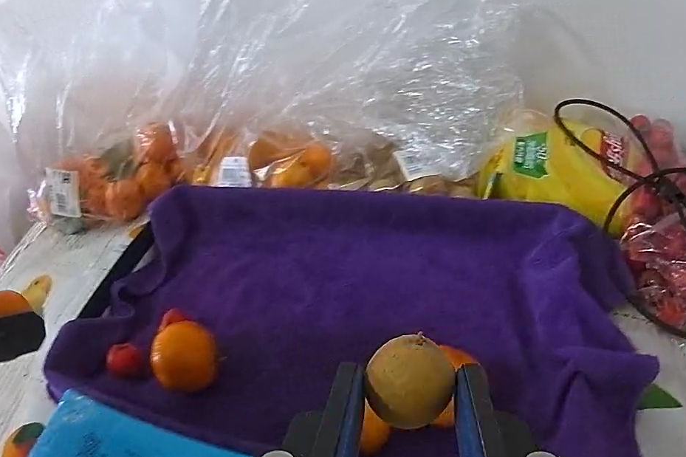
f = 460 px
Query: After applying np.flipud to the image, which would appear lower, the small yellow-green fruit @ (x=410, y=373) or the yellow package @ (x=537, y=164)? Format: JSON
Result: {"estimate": "the yellow package"}
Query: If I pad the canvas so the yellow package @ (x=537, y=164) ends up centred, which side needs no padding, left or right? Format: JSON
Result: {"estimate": "left"}
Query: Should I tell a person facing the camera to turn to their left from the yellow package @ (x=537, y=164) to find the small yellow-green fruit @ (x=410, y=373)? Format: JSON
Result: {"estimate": "no"}
